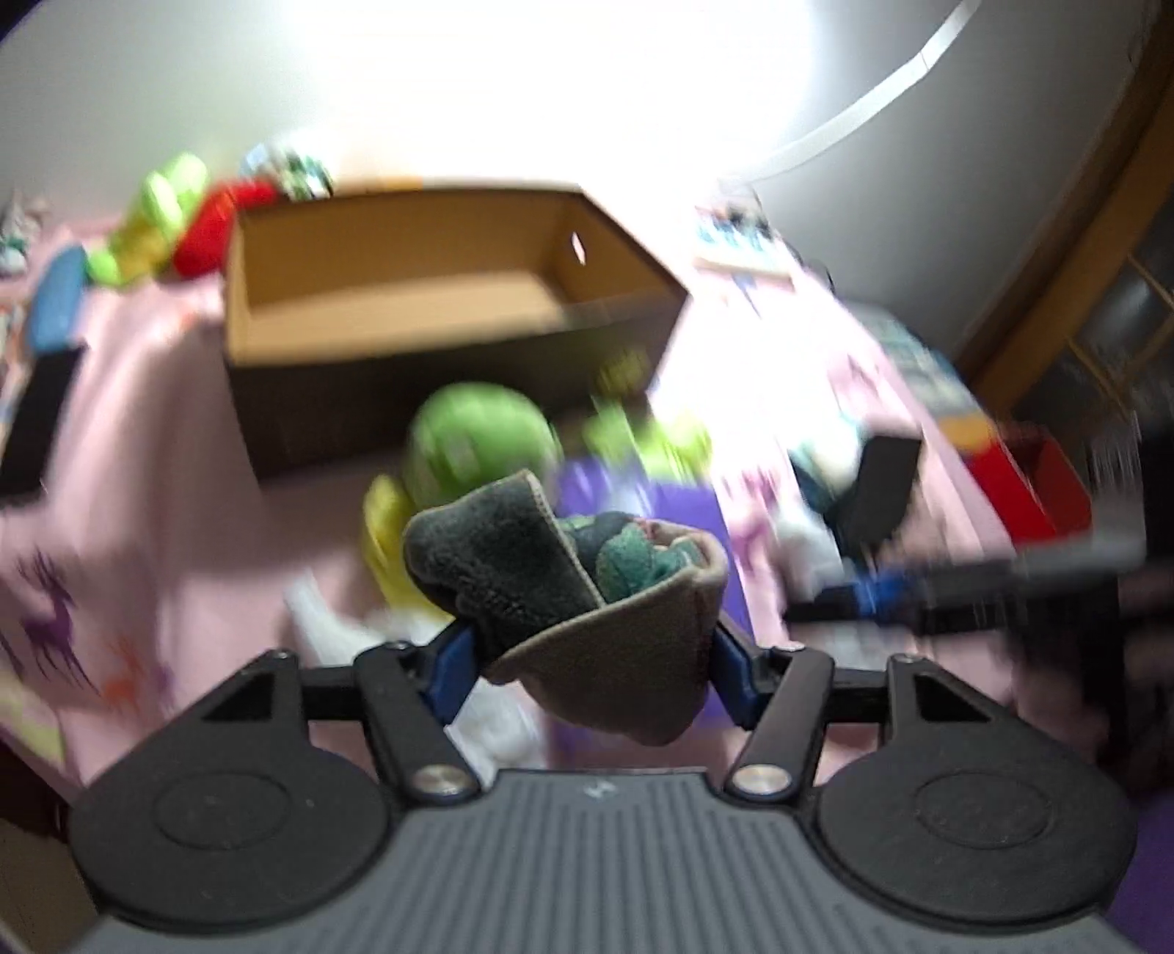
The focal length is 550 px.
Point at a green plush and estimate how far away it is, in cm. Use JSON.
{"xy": [470, 435], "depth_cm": 26.6}
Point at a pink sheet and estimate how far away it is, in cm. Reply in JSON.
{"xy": [173, 558], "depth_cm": 27.1}
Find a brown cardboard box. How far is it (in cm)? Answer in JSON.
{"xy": [360, 303], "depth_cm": 46.0}
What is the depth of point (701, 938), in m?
0.037
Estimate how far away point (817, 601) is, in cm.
22.4
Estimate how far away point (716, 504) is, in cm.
34.4
